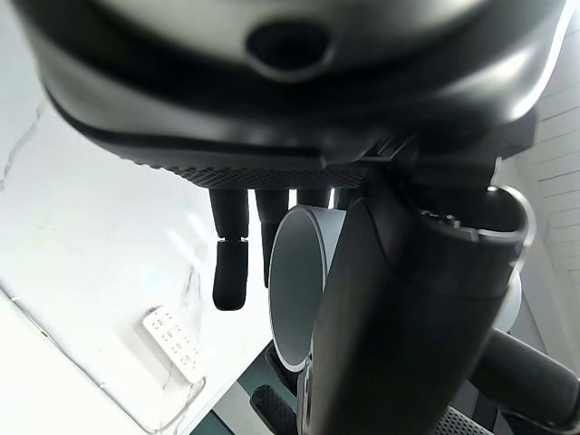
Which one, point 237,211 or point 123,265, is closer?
point 237,211

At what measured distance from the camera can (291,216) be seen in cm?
13.9

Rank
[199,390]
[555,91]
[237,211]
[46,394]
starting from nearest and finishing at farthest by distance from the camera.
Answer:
[237,211] → [46,394] → [199,390] → [555,91]

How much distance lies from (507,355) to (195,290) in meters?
0.748

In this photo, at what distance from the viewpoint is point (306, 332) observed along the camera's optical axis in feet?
0.487

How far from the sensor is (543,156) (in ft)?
5.071

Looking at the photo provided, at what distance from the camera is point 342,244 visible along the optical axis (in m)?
0.072

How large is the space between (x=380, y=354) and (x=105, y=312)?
751 millimetres

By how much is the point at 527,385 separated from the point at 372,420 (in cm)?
5.6

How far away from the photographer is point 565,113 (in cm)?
140.3

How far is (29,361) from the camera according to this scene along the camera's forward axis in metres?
0.553

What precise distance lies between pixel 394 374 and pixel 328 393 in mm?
23

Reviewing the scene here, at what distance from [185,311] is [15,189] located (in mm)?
446

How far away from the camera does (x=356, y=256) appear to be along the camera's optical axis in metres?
0.064

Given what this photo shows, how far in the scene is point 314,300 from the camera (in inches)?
5.94

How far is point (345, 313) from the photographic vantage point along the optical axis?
6.8cm

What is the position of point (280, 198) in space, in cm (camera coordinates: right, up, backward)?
(-1.2, 1.7, -15.0)

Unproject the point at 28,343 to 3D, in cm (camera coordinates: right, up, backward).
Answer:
(-56.3, -23.8, -55.8)

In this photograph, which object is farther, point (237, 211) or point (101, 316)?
point (101, 316)

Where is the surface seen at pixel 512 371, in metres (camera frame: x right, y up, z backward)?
(0.069, -0.047, -0.090)

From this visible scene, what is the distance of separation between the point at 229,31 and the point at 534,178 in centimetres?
210.4

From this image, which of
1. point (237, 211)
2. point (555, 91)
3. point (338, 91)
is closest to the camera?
point (338, 91)

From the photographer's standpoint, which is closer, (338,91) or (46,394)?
(338,91)
